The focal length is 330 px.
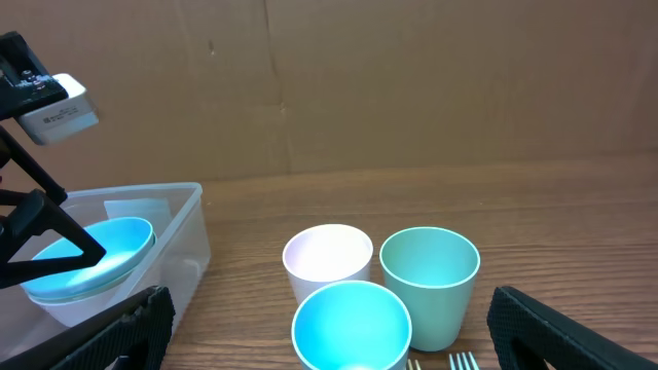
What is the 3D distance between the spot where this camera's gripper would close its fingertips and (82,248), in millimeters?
223

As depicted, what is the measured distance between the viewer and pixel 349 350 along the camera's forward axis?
0.851 ft

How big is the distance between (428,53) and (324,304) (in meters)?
0.45

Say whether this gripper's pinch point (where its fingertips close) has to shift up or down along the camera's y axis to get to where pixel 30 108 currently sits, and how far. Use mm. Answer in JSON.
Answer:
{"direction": "up", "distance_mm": 80}

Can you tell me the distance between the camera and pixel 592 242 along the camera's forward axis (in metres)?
0.39

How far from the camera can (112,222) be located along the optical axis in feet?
1.28

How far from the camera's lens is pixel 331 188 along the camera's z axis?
1.871ft

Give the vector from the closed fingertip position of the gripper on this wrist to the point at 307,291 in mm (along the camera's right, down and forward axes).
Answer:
(-14, 49, 165)

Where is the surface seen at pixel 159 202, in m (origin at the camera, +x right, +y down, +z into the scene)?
(-0.201, 0.023, 0.402)

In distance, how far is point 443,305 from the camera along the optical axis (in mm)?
242

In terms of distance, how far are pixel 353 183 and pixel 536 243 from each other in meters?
0.29

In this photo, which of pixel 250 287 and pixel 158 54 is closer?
pixel 250 287

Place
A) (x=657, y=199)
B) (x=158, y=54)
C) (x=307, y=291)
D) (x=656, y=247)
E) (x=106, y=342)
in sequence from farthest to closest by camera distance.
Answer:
(x=158, y=54), (x=657, y=199), (x=656, y=247), (x=307, y=291), (x=106, y=342)

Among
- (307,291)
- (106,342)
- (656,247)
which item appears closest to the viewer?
(106,342)

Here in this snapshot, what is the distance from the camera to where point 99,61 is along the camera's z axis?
0.56 meters

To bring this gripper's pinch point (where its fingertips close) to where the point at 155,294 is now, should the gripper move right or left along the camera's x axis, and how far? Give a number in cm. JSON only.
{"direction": "left", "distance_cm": 4.5}

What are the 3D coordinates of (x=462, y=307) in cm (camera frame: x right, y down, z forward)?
(10.4, 9.5, 25.3)

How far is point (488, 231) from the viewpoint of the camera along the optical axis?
1.385 ft

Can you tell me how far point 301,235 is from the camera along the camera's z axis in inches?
12.06

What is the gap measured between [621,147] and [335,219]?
53.5cm

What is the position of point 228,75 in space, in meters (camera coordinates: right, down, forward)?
(-0.165, -0.184, 0.565)

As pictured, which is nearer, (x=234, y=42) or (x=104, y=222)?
(x=104, y=222)

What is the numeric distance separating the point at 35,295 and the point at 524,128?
0.70 m

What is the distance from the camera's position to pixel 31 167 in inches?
10.67

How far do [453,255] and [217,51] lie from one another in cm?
48.0

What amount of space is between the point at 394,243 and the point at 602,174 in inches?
17.85

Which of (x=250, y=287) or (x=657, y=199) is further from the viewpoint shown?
(x=657, y=199)
